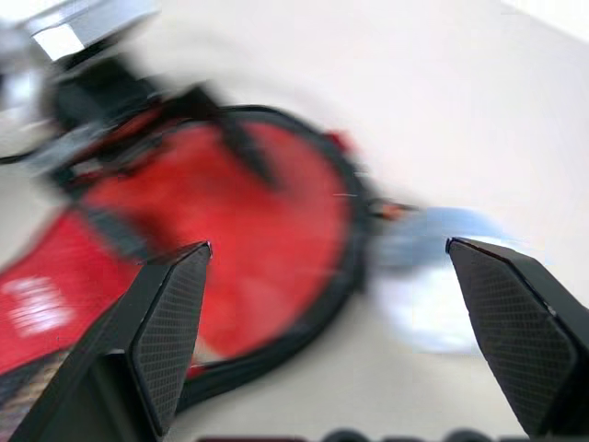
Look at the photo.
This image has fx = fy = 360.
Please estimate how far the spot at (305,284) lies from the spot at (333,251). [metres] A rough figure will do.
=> 0.03 metres
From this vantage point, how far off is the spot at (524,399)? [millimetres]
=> 71 millimetres
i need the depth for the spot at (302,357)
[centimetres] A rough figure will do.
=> 20 centimetres
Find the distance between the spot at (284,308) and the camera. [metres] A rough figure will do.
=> 0.21 metres
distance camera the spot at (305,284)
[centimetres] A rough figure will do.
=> 22 centimetres
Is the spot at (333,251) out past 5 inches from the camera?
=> Yes
